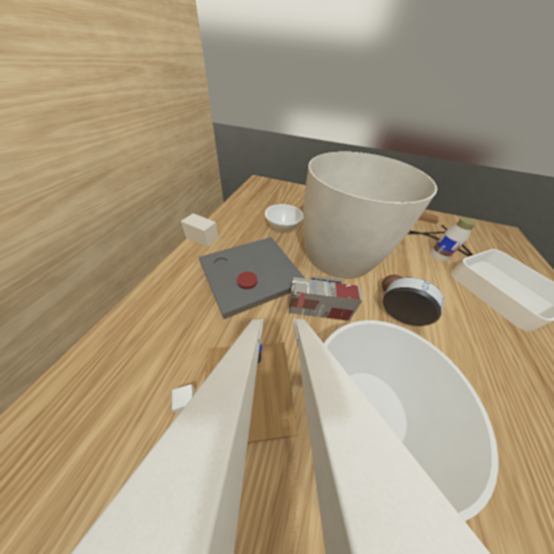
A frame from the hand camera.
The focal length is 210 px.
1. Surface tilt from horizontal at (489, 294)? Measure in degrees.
about 90 deg
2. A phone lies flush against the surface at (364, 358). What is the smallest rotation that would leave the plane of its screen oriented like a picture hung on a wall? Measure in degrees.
about 31 deg
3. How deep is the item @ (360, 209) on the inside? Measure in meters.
about 0.185 metres
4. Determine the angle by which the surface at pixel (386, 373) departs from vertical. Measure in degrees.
about 31 deg
